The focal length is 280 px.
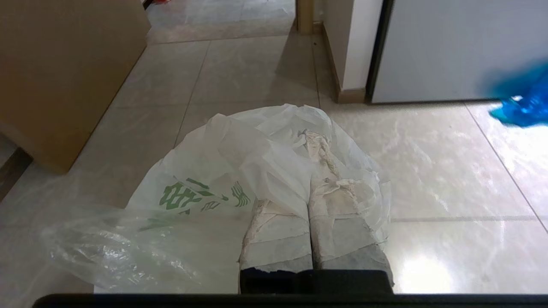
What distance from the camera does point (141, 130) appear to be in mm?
1214

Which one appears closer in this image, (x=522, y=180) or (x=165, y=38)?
(x=522, y=180)

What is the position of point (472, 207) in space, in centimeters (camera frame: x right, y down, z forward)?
(62.3, 16.2, 86.8)

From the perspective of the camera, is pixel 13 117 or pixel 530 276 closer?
pixel 530 276

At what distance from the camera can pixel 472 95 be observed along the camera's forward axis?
3.748 feet

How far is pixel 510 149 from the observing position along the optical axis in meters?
1.002

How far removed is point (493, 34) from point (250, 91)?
963 mm

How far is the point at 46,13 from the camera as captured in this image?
1013 millimetres

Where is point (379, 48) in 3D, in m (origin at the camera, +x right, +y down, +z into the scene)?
(0.380, -0.394, 1.006)

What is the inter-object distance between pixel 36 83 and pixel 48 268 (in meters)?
0.626

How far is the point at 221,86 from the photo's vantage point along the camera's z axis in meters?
1.381

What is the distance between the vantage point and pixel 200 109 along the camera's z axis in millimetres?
1276

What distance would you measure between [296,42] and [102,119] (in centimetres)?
109.3

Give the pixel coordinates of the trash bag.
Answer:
(222, 158)

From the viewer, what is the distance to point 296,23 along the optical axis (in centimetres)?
177.0

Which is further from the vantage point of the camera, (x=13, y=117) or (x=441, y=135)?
(x=441, y=135)

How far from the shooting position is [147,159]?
109.7 centimetres

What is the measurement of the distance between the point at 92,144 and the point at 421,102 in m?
1.428
